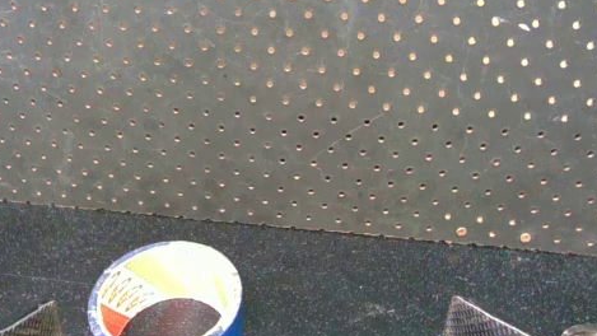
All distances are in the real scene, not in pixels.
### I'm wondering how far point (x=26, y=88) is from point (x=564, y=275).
Approx. 469mm

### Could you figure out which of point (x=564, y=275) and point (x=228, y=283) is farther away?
Point (x=564, y=275)

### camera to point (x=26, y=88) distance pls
Approx. 335mm

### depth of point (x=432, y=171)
Approx. 349mm

